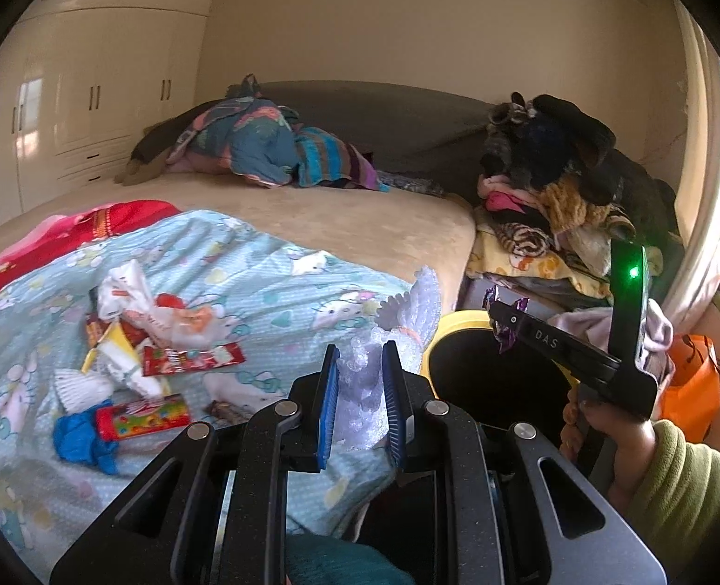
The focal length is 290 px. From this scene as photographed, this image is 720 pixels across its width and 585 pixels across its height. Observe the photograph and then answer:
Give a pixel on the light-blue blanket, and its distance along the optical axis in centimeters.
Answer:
(245,278), 42.2 centimeters

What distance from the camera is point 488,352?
1.361 feet

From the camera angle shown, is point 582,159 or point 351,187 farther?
point 351,187

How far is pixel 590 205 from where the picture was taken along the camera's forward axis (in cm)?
72.4

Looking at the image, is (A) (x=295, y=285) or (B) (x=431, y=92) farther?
(B) (x=431, y=92)

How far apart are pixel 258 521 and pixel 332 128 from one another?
1894 millimetres

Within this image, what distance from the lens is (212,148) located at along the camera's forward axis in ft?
3.465

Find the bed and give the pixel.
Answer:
(427,231)

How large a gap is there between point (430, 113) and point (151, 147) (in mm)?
1563

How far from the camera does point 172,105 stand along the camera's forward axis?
6.409ft

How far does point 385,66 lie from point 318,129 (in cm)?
82.5

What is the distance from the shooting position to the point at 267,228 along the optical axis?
2.250 feet

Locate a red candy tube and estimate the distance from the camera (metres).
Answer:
(143, 415), 0.174 metres

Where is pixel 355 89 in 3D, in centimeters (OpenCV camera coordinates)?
(-2.6, -129.7, 150.3)

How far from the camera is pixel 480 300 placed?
1.016 m

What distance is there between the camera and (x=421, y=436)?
7.2 centimetres

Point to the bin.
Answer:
(439, 335)

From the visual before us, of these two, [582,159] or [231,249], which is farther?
[582,159]

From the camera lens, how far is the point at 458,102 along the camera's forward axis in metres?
1.329

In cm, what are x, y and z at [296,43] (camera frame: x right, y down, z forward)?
(-49.6, -196.5, 158.3)

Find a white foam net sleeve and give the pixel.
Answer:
(393, 329)

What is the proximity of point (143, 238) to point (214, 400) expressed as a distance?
1.472 ft

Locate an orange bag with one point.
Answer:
(691, 386)
